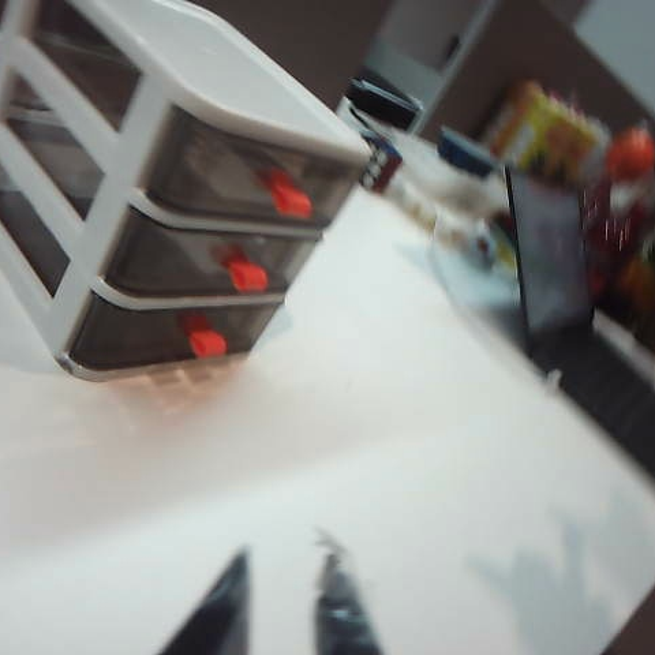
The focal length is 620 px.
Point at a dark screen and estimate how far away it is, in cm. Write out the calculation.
Pixel: (547, 253)
Edge pixels: (543, 185), (559, 330)
Apparent size = √((559 − 543)² + (330 − 185)²) = 146 px
True size ≈ 19.6 cm
Distance = focal length × true size / apparent size = 620 × 19.6 / 146 = 83.2 cm
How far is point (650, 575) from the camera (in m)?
0.505
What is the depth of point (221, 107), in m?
0.260
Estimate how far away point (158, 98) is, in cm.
26.1
